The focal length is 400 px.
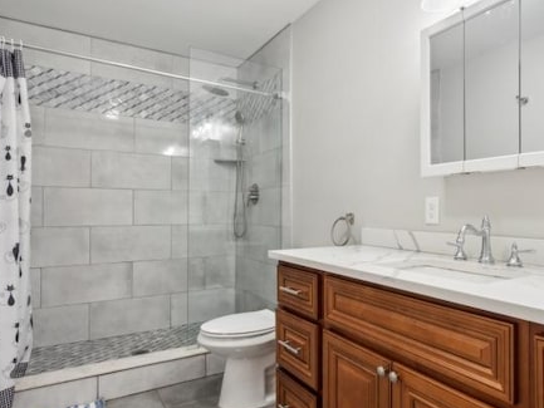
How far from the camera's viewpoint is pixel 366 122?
2.06 meters

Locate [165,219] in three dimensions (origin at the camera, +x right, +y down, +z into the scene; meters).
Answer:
(-0.88, 0.12, 3.50)

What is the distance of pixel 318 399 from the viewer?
1.55m

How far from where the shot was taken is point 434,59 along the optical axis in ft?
5.30

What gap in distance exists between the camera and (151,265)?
11.3 feet

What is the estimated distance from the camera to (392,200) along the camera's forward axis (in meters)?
1.89

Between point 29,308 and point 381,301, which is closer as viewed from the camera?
point 381,301

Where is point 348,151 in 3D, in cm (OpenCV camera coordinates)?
(44, -30, 221)

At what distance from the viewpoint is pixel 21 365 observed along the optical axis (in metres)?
2.52

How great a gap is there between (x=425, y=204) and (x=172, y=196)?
2371 millimetres

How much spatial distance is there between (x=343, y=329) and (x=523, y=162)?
2.81 feet

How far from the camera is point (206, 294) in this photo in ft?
9.83

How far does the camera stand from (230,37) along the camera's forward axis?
3.09 metres

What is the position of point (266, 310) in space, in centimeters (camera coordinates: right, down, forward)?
(-2, 70, 267)

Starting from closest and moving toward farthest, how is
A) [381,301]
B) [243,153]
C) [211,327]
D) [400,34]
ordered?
[381,301] < [400,34] < [211,327] < [243,153]

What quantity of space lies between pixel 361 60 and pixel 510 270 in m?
1.37

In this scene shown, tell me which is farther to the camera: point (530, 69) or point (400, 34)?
point (400, 34)

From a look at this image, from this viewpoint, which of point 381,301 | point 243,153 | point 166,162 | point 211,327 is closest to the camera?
point 381,301

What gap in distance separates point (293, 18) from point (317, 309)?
82.7 inches

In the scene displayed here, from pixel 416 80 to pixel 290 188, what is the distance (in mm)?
1297

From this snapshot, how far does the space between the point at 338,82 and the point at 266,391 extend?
186 cm

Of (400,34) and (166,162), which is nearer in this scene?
(400,34)

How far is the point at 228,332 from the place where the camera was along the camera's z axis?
7.28ft
